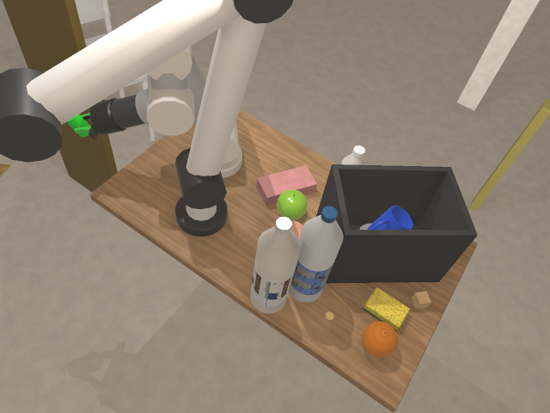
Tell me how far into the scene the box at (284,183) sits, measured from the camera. The box at (284,183) sits 128.8 centimetres from the camera.
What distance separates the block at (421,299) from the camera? In this image, the depth of the block at (421,299) is roughly 112.5 centimetres.
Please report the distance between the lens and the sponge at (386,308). Relative to the camera, the sponge at (386,308) sits at a depth of 110.6 centimetres.
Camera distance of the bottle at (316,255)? The camera sees the bottle at (316,255) at a depth of 95.0 centimetres.
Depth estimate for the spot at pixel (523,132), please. In camera coordinates, the spot at pixel (523,132) has a depth of 216.7 centimetres.
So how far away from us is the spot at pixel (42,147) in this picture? From the viewpoint of this photo, the spot at pixel (42,147) is 74.7 centimetres away.
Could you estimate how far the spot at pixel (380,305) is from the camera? Looking through the camera, the spot at pixel (380,305) is about 111.0 centimetres away.
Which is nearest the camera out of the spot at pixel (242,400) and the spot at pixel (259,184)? Comparing the spot at pixel (242,400) and the spot at pixel (259,184), the smaller distance from the camera belongs to the spot at pixel (259,184).
